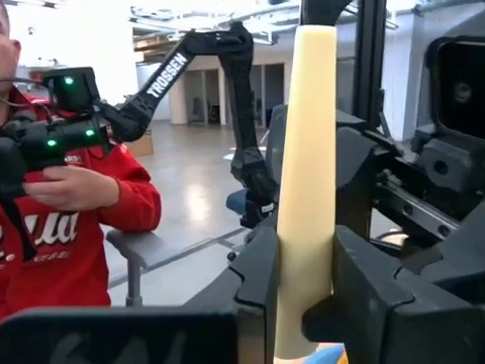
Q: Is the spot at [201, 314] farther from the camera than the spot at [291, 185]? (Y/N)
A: N
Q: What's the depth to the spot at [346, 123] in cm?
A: 17.4 cm
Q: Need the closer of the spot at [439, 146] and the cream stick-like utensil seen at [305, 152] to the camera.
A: the cream stick-like utensil seen at [305, 152]
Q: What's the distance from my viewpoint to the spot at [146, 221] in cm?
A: 75.1 cm
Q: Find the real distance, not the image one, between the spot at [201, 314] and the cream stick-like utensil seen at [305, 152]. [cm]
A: 7.2 cm
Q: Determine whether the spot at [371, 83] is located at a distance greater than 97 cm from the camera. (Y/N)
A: N
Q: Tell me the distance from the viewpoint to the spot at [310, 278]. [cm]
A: 9.8 cm
